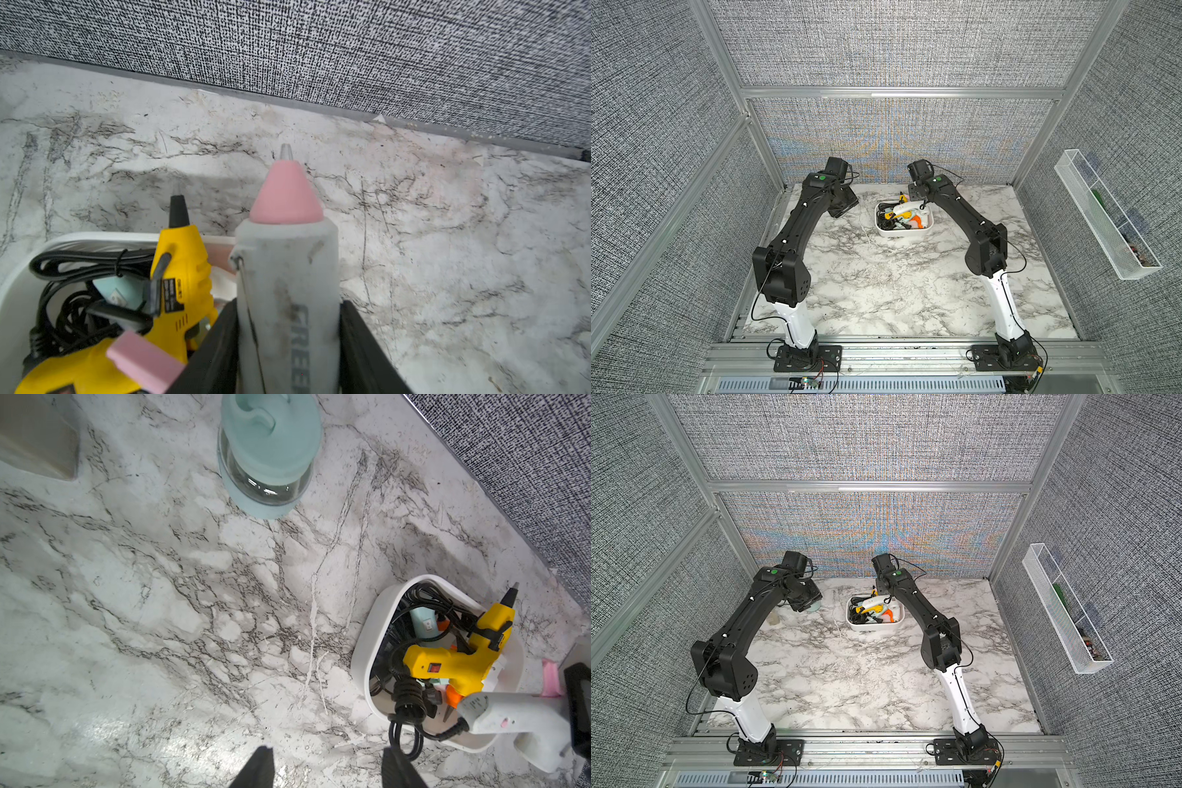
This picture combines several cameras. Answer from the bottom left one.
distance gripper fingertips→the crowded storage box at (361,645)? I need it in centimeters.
21.6 cm

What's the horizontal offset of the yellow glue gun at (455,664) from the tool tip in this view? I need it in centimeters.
right: 13.6 cm

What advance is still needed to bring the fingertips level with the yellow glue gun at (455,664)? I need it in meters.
0.145 m

